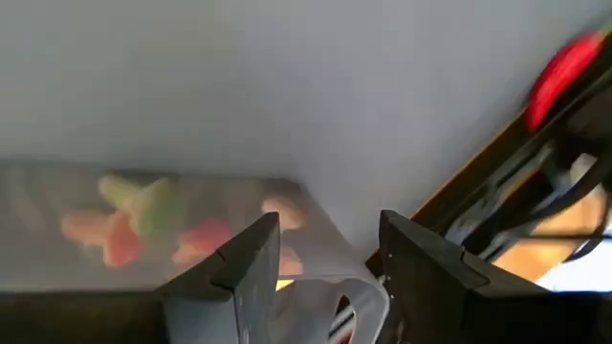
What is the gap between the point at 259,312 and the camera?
72 millimetres

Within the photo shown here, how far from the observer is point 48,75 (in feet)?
0.444

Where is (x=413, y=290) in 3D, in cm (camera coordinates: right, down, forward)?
(3.1, 3.4, 8.9)

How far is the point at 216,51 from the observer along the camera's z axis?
145 millimetres

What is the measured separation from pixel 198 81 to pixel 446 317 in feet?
0.456

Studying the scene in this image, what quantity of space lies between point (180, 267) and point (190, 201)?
0.037 m

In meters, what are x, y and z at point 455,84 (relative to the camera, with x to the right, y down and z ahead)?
(0.087, -0.051, 0.179)

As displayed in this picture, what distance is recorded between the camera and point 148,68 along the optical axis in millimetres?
143

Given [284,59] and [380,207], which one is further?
[380,207]

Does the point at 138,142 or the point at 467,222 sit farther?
the point at 467,222

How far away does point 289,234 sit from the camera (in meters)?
0.153

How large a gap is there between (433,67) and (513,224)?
0.141 meters

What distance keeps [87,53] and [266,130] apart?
0.087 metres

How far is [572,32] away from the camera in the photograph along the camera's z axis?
17.8 cm

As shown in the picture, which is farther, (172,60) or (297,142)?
(297,142)

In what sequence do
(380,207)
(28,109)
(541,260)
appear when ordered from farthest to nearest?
(541,260), (380,207), (28,109)

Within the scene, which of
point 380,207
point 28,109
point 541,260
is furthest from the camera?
point 541,260

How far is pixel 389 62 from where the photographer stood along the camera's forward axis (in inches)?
6.50

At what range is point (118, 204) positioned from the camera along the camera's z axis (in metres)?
0.150

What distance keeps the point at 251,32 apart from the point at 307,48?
0.028 m

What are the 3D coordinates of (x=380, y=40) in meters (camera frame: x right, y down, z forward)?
(0.038, -0.068, 0.159)

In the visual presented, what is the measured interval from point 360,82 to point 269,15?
5.8cm

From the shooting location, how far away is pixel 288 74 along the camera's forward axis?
157mm
